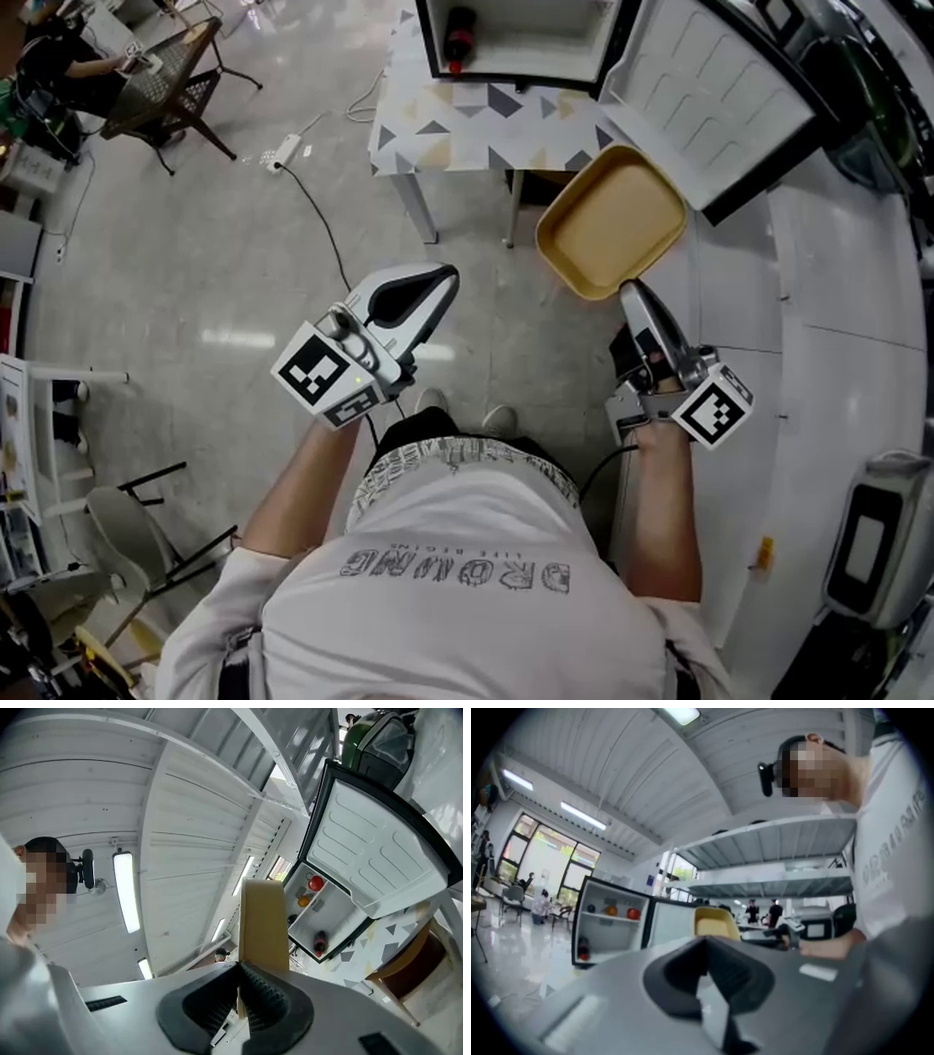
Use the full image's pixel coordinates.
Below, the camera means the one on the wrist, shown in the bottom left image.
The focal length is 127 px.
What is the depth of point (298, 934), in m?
0.714
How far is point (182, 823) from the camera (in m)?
1.528
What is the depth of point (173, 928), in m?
2.758
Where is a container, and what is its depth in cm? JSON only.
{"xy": [262, 922], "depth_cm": 11.9}
